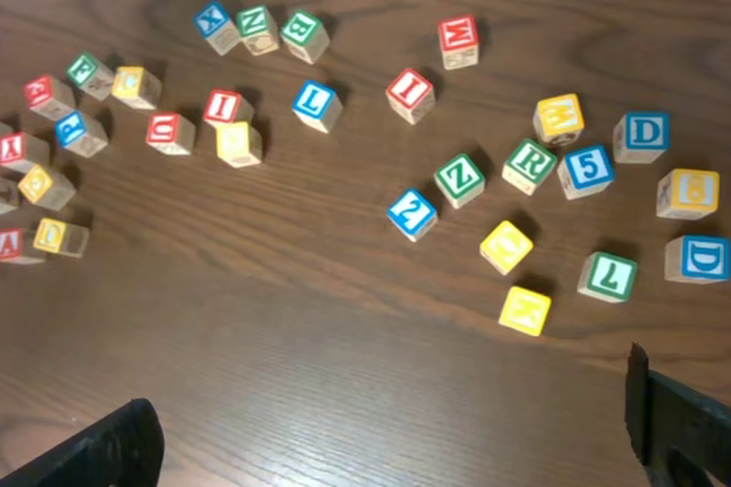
Please indicate whether the block at pixel (698, 255) is to the left or right of the robot's gripper in the image. Right
Would reaching the yellow cube at pixel (527, 305) require the gripper fingertips to move farther than 50 centimeters in a straight line? No
Does 10 centimeters of forward motion overshoot the block at pixel (698, 255), in terms of where the gripper's fingertips end up? No
